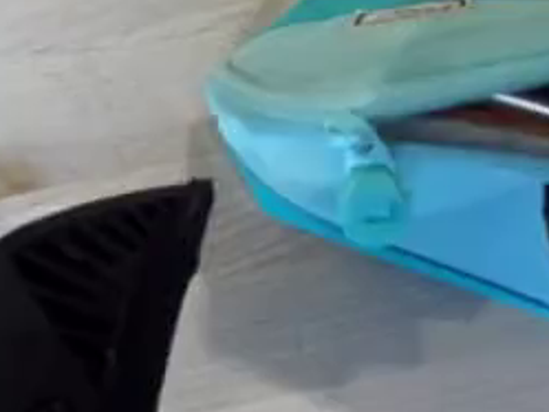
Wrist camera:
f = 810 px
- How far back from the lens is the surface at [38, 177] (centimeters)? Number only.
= 30.1
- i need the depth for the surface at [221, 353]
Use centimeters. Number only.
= 29.8
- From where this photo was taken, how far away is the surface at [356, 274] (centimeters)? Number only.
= 28.2
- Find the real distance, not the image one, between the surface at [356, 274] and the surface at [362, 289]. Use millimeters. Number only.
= 6
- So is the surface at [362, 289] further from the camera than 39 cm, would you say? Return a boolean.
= False
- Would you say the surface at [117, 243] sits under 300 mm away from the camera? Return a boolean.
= True
